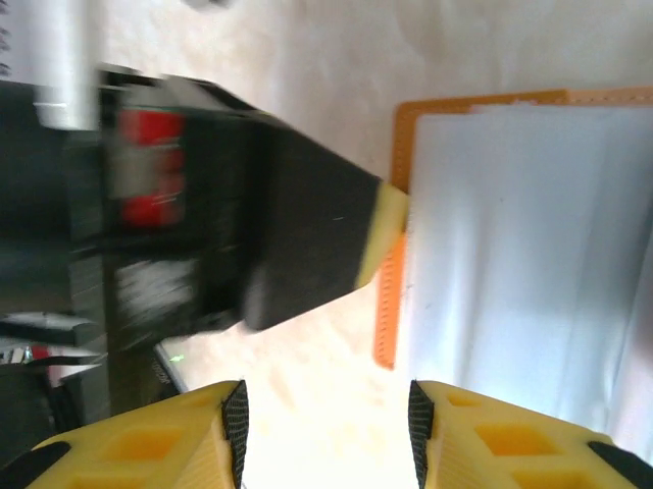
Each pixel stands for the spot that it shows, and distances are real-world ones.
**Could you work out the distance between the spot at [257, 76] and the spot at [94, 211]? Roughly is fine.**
Somewhere around 15 centimeters.

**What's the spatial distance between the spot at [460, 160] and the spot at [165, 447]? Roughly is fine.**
12 centimeters or so.

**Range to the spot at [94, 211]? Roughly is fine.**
I'd estimate 7 centimeters.

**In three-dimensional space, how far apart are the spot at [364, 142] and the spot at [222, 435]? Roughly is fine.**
12 centimeters

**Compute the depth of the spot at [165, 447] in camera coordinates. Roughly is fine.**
Roughly 7 centimeters.

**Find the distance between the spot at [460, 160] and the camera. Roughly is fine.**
It's 14 centimeters away.

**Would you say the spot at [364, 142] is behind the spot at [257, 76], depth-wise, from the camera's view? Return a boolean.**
false

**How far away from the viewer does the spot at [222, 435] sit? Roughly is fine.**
That's 8 centimeters.

